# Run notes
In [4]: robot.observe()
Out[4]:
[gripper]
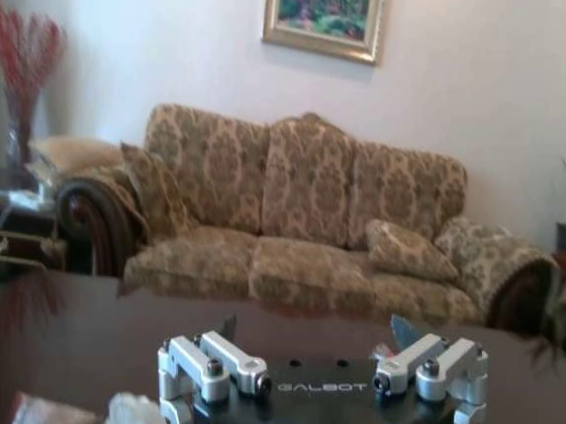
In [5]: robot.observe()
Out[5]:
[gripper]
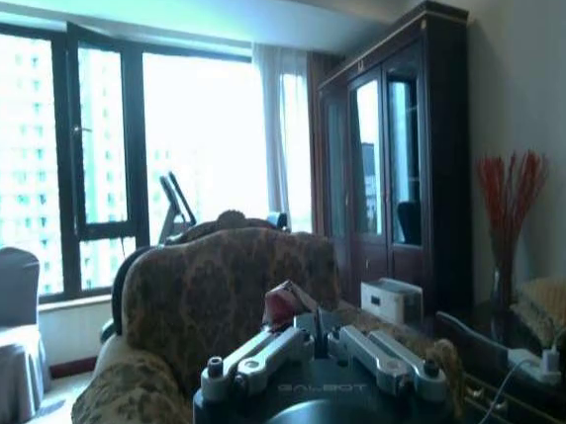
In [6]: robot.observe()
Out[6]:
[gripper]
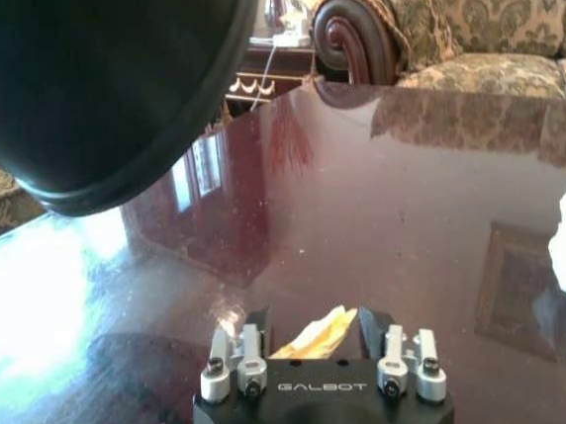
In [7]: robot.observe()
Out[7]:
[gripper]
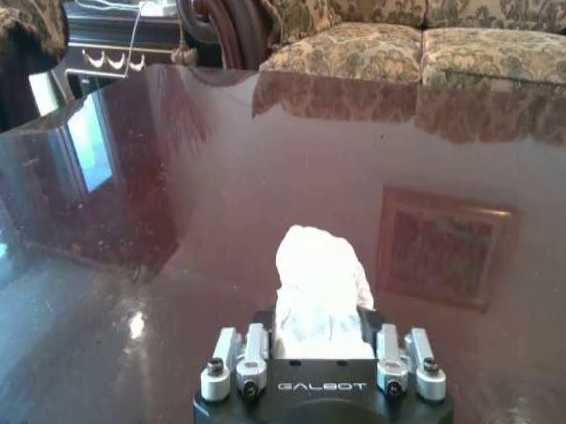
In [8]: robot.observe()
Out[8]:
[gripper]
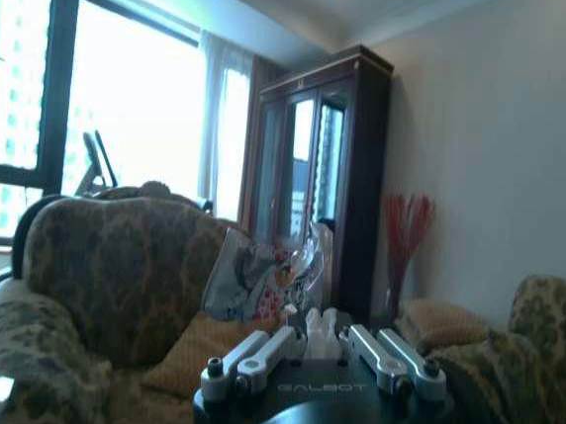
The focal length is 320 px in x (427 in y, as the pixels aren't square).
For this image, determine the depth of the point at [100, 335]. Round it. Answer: 4 feet
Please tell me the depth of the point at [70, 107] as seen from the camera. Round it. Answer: 10 feet
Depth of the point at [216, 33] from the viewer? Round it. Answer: 11 feet
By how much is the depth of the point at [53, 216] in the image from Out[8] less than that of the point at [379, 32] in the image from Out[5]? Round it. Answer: 6 feet
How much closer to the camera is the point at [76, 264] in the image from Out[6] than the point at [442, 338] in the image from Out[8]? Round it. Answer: 4 feet
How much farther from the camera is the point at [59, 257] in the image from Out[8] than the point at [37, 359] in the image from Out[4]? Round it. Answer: 2 feet
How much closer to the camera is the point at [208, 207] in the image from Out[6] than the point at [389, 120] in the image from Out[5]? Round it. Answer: 7 feet
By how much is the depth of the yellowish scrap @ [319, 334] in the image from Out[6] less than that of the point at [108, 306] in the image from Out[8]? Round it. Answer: 4 feet
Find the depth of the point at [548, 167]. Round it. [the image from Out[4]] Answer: 8 feet
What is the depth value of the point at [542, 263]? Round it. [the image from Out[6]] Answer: 1 foot
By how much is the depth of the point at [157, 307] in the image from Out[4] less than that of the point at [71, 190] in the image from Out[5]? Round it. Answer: 7 feet
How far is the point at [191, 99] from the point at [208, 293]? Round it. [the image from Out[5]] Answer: 8 feet
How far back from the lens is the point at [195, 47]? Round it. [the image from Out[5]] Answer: 11 feet
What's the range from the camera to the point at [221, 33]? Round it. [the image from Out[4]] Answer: 7 feet
